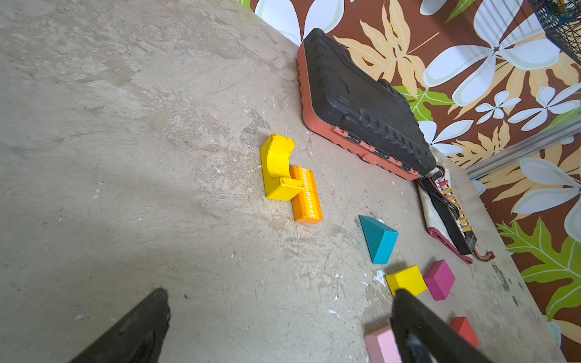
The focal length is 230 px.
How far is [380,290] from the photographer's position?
0.267 meters

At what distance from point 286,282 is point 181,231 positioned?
9.7 centimetres

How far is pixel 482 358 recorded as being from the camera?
0.065 meters

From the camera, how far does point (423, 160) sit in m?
0.388

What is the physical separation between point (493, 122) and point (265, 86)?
0.697 m

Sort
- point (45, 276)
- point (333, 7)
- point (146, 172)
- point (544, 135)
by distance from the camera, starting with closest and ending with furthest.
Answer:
point (45, 276), point (146, 172), point (333, 7), point (544, 135)

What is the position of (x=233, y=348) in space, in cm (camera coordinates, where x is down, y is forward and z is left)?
(10.5, 15.3, 3.8)

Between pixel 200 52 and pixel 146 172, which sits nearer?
pixel 146 172

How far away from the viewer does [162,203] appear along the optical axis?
16.5cm

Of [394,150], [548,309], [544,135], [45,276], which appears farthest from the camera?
[544,135]

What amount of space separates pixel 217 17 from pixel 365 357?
0.428 m

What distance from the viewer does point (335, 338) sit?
0.667ft

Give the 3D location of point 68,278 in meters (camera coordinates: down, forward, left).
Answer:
(0.050, 0.120, 0.122)

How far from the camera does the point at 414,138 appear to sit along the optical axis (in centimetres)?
40.0

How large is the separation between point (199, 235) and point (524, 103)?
83.8 centimetres

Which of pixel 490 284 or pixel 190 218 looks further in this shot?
pixel 490 284

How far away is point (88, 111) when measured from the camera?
0.162 metres

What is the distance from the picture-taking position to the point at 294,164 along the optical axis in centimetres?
27.6

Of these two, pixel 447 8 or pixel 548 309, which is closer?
pixel 447 8

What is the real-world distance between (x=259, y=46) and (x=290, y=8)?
142 millimetres

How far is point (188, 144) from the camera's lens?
20.0 centimetres

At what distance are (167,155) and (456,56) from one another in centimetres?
62.1

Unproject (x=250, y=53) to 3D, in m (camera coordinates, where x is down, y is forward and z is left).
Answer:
(-0.179, 0.330, 0.060)
